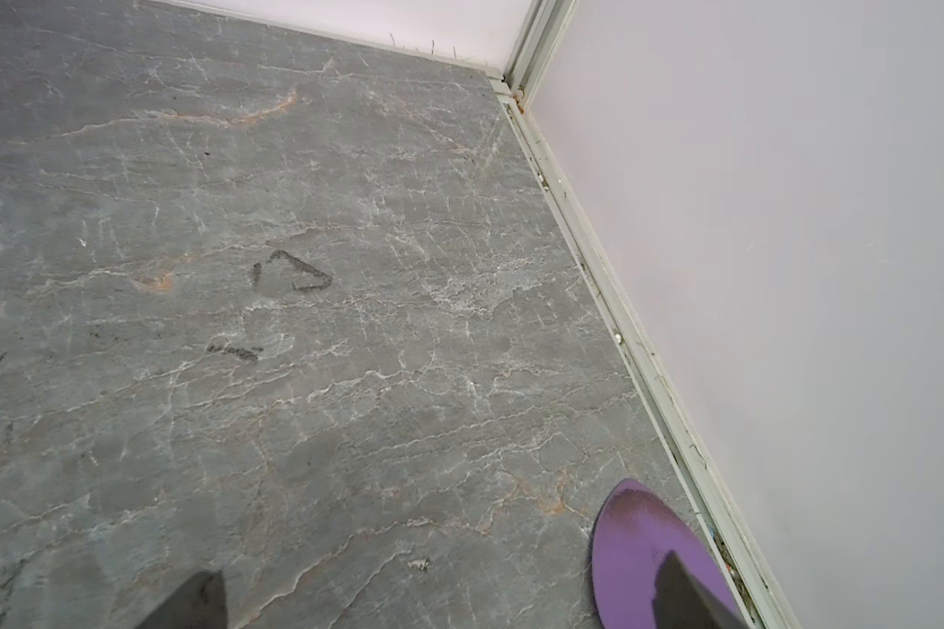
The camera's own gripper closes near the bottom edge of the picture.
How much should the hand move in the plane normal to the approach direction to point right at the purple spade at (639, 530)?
4.4 in to the right, then 5.4 in down

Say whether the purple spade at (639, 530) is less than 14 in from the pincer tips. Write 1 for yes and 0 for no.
1

